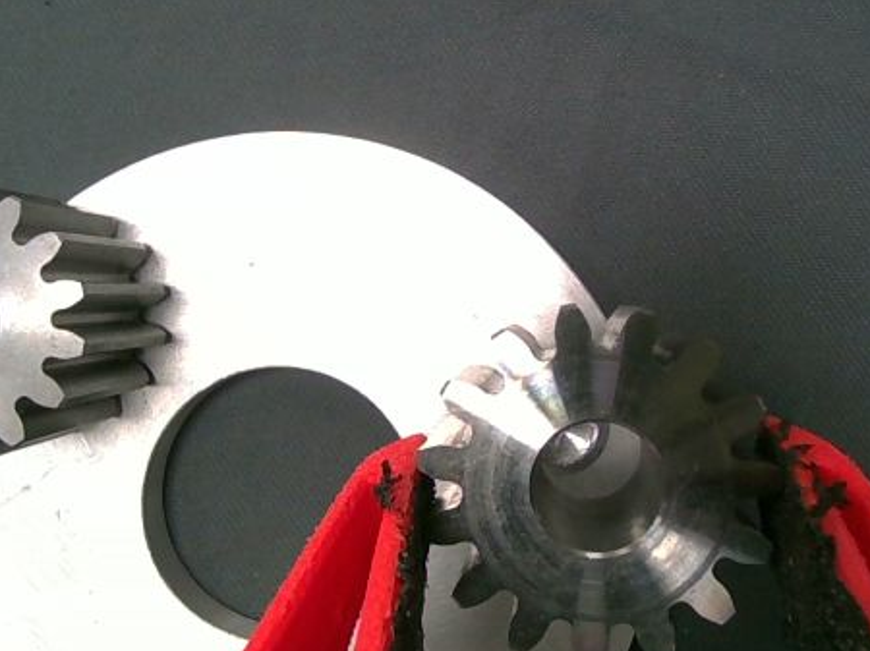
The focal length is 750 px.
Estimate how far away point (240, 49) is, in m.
0.148
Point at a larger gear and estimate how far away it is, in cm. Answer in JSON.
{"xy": [600, 507], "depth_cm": 8.9}
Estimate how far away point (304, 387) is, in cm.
14.4
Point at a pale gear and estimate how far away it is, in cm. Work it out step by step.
Position in the image: (10, 325)
Opposite edges: (37, 199), (37, 441)
Span in the image = 441 - 199 = 242 px
Real span ≈ 3.8 cm
Depth = focal length · real span / span in the image = 750 · 3.8 / 242 = 11.8 cm
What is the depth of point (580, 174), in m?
0.147
